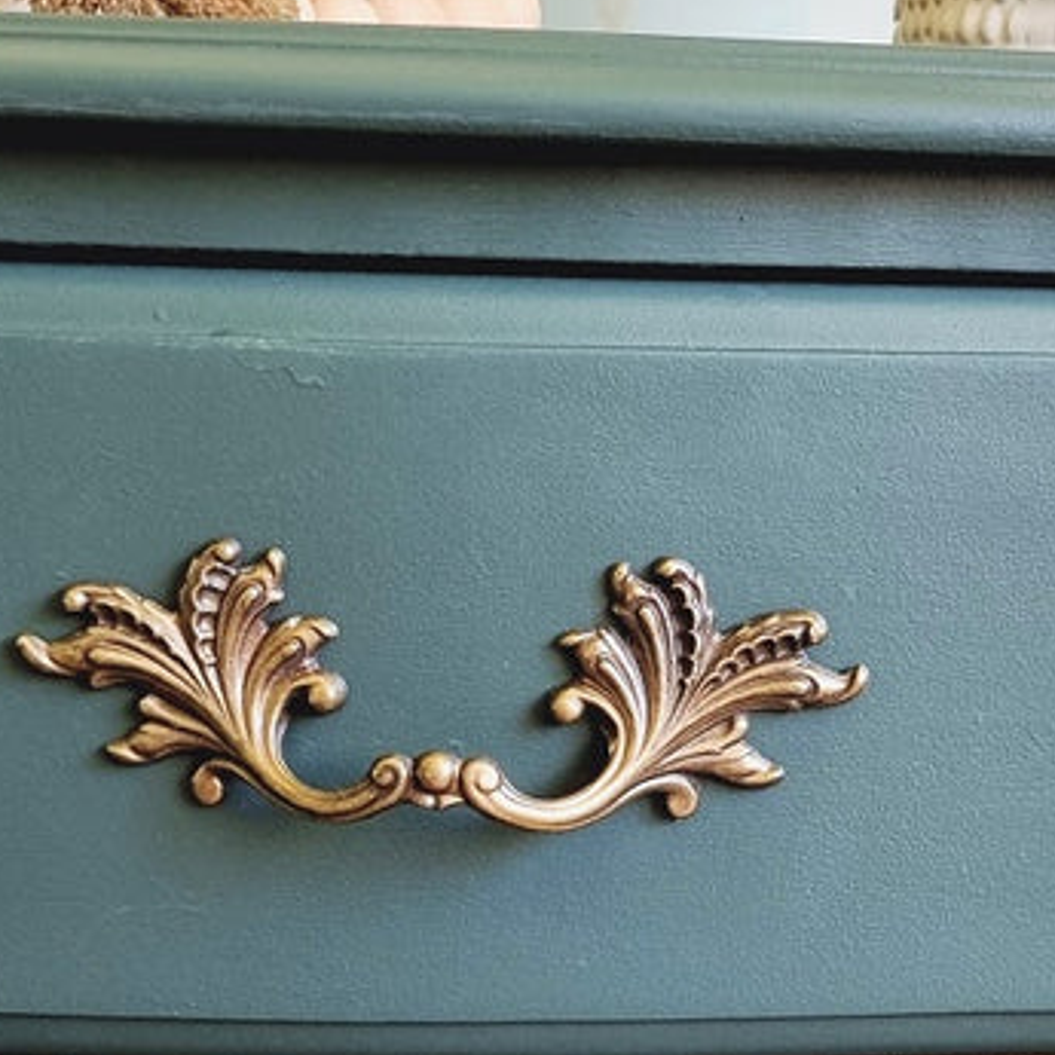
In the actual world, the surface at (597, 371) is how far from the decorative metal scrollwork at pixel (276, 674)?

Around 94 millimeters.

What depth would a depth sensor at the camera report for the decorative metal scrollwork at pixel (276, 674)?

Around 630 millimeters.

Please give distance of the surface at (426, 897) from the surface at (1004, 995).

Around 128 millimeters.

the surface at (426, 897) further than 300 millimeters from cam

Yep.

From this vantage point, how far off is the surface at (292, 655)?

Around 630 millimeters.

